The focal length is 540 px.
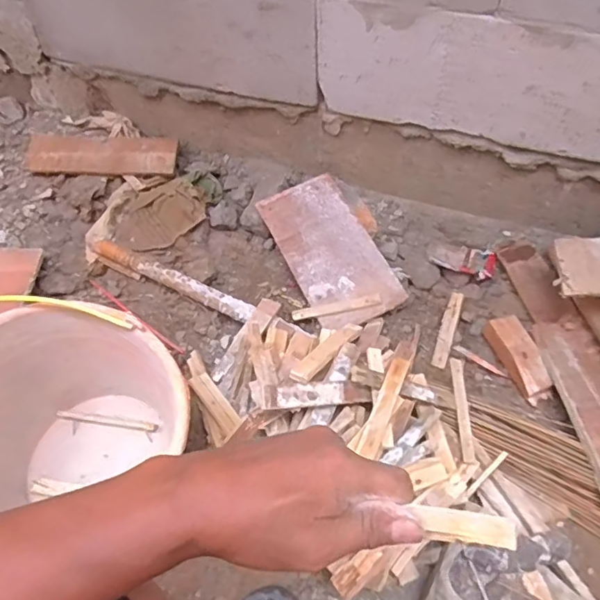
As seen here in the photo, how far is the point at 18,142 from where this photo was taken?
126.3 cm

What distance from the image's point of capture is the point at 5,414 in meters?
0.76

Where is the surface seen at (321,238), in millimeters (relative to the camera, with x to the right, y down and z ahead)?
(42, -118, 1043)

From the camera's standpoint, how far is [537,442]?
0.82 metres

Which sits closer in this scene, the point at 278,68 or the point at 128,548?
the point at 128,548

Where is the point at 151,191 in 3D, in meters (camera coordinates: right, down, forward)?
(-0.315, -0.230, 1.144)

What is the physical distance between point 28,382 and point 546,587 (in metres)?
0.71

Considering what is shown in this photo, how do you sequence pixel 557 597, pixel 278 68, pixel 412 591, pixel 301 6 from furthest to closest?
pixel 278 68
pixel 301 6
pixel 412 591
pixel 557 597

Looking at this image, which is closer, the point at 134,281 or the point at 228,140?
the point at 134,281

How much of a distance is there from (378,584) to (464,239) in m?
0.68

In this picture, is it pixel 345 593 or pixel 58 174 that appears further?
pixel 58 174

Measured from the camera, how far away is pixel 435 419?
795mm

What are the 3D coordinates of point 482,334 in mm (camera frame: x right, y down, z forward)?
(330, 62, 975)

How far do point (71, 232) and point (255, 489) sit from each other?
976mm

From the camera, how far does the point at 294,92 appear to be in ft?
3.39

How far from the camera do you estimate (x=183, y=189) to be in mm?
1131

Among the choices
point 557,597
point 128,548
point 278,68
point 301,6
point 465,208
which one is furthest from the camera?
point 465,208

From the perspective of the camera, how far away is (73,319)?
0.72 meters

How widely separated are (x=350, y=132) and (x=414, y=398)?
1.802ft

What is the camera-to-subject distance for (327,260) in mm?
1020

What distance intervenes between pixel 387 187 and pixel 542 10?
45.5 centimetres

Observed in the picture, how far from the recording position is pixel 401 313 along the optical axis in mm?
1013

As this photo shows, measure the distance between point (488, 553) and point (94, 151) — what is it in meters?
1.18
